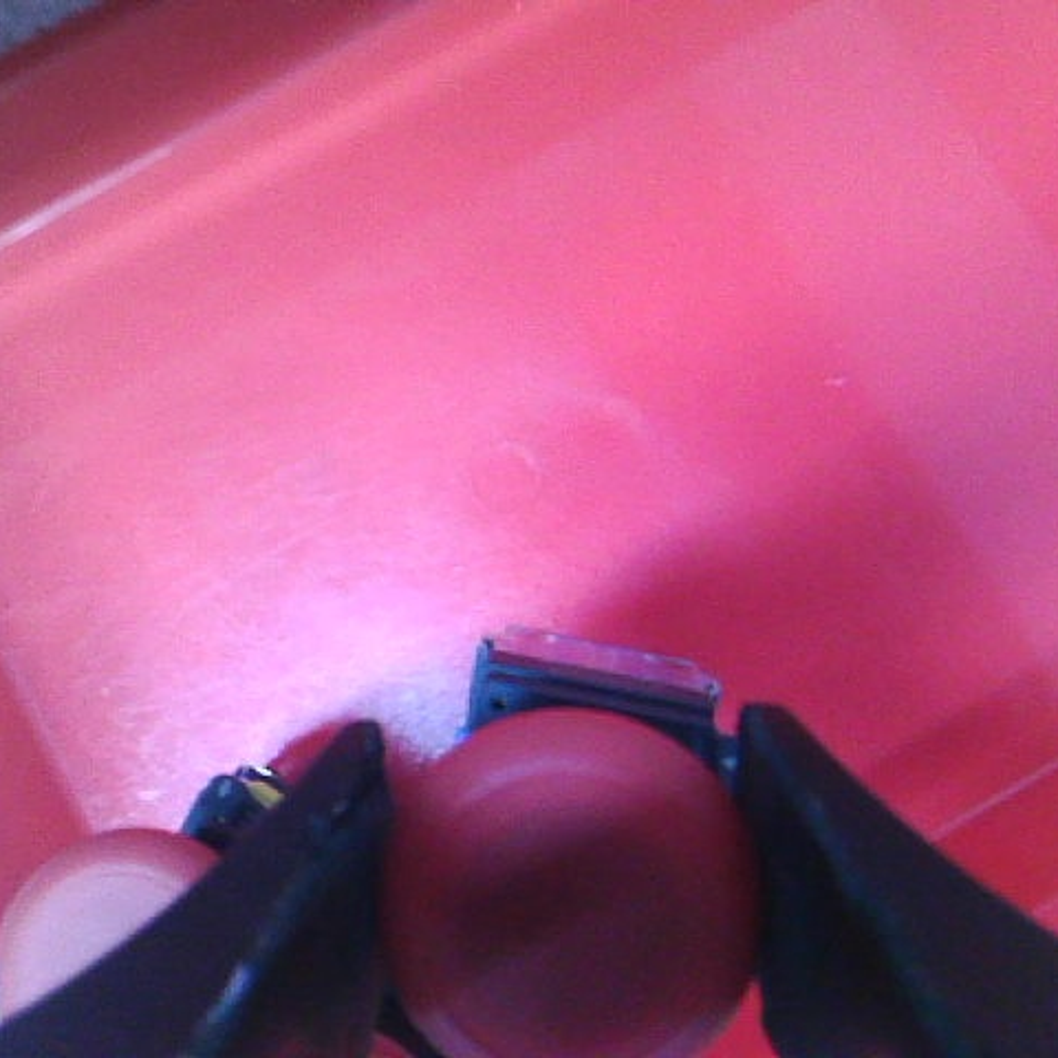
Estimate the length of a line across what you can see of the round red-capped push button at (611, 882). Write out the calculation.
Actual size ≈ 3.3 cm
Opposite edges: (386, 882), (754, 882)
Size in the image = 754 - 386 = 368 px
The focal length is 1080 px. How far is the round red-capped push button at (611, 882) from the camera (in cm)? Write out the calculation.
Depth = focal length × actual size / size in the image = 1080 × 3.3 / 368 = 9.7 cm
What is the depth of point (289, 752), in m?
0.231
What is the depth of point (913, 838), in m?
0.086
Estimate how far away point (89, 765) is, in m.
0.233
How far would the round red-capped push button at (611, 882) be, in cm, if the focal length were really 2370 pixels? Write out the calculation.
Depth = focal length × actual size / size in the image = 2370 × 3.3 / 368 = 21.3 cm
